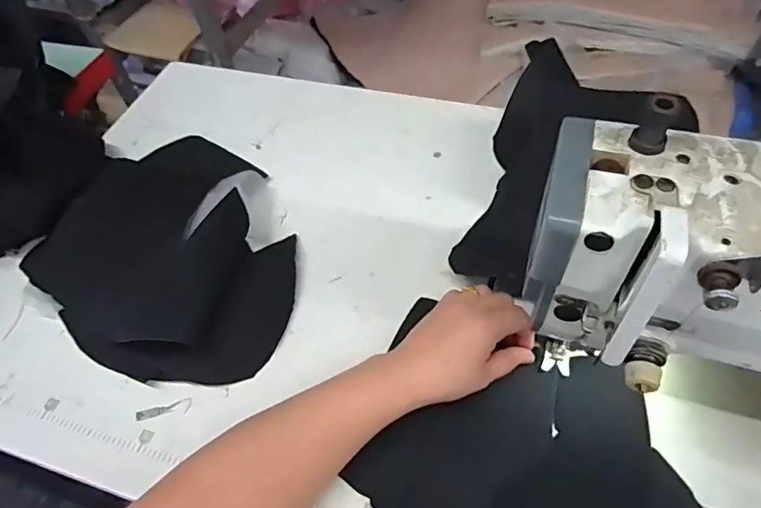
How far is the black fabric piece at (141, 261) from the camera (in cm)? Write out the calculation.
Opposite edges: (20, 262), (296, 261)
Real size: about 28.1 cm
Apparent size = sqrt((296 - 20)^2 + (262 - 261)^2) = 276 px
Focal length: about 510 px
Distance from the camera = focal length * real size / apparent size = 510 * 28.1 / 276 = 51.9 cm
